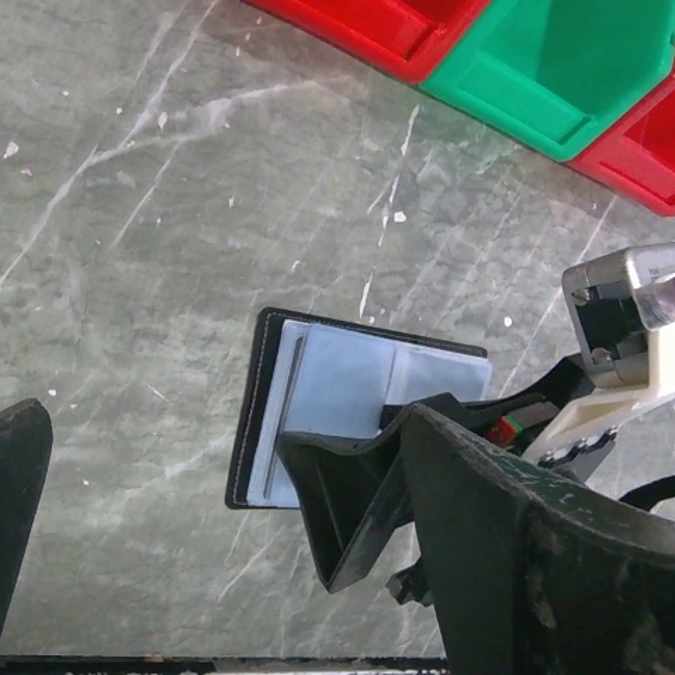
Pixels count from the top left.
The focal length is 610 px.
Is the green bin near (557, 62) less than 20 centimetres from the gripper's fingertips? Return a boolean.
false
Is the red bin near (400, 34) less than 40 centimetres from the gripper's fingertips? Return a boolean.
true
